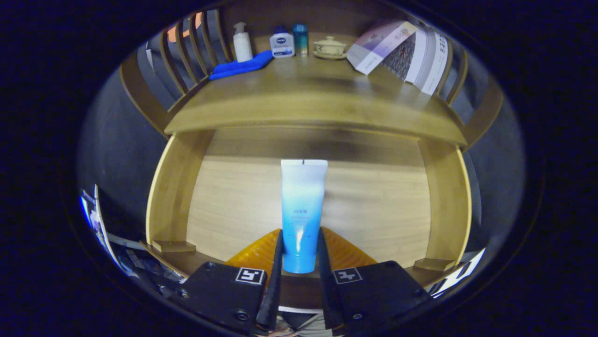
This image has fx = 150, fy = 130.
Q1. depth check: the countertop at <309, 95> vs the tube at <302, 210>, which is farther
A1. The countertop

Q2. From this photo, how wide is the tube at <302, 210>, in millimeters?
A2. 32 millimeters

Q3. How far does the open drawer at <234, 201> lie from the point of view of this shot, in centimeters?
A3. 23.5 centimeters

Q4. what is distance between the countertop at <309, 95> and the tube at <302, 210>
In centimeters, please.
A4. 16.4 centimeters

